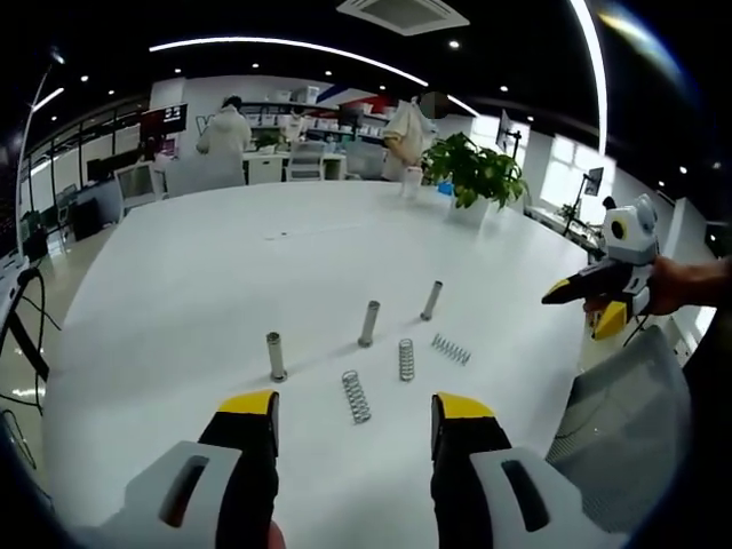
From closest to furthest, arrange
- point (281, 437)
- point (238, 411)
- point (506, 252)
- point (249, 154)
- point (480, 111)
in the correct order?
1. point (238, 411)
2. point (281, 437)
3. point (506, 252)
4. point (249, 154)
5. point (480, 111)

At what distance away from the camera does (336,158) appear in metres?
2.780

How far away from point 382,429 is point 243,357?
16.0cm

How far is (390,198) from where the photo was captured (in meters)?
0.959

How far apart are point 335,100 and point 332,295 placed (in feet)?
20.107

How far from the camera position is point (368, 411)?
20.3 cm

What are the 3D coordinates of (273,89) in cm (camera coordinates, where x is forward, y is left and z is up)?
(376.6, 190.7, 428.3)

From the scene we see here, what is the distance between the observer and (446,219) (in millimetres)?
822

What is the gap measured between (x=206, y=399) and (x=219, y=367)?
41 millimetres

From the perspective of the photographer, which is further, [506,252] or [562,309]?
[506,252]

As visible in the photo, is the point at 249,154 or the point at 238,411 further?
the point at 249,154

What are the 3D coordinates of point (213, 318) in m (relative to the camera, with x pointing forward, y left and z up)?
(0.267, 0.189, -0.043)

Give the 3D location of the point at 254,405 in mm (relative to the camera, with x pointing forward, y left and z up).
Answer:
(84, 44, -50)

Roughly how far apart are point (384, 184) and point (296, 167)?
1928mm

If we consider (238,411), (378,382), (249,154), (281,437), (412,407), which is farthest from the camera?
(249,154)

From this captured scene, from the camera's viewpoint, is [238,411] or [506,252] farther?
[506,252]

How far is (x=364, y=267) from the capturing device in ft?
1.408

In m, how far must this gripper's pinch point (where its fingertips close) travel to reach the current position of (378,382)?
0.125

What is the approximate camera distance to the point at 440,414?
0.081 m

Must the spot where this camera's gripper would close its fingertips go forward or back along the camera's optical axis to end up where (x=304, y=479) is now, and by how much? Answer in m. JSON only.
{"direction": "forward", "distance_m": 0.023}

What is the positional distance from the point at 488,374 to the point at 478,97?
20.193 feet

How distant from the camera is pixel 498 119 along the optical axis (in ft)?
13.668

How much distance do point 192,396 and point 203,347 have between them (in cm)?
6.6

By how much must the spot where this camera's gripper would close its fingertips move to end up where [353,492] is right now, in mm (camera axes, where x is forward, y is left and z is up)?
(20, 9, -101)

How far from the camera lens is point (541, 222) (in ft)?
8.228

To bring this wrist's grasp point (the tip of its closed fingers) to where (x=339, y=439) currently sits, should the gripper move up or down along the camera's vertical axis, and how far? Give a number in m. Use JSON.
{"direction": "down", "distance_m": 0.073}

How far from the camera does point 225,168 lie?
1024 millimetres
